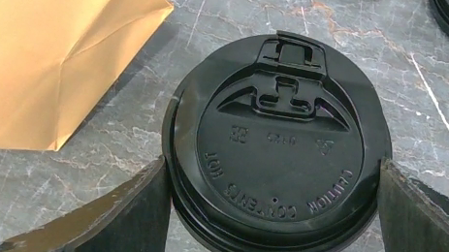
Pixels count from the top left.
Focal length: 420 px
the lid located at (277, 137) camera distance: 14.5 cm
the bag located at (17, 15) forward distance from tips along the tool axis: 6.0 cm
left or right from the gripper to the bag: left
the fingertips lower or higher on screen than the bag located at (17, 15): lower
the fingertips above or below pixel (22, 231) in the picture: above
